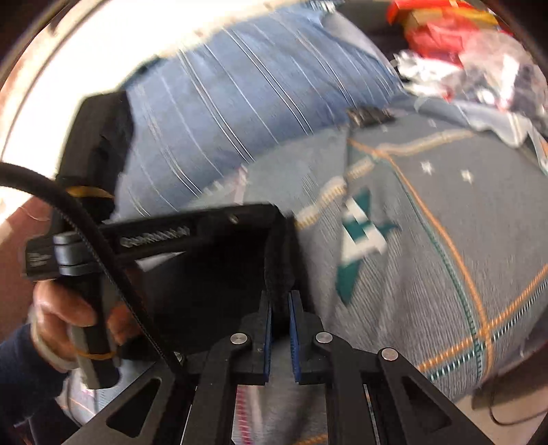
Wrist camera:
Euclidean the black pants at column 219, row 284–pixel column 427, row 93:
51.1 centimeters
the black pants at column 219, row 284 depth from viewpoint:
18.5 centimeters
depth reading for pixel column 294, row 122:
44.3 centimeters
distance from pixel column 294, row 122 to pixel column 257, row 244:
38.7 centimeters
pixel column 431, row 161 distance from lens:
16.3 centimeters
further back: pixel column 372, row 328 or pixel column 257, row 244:
Pixel column 257, row 244
pixel column 142, row 207 depth estimate:
50.8 centimeters
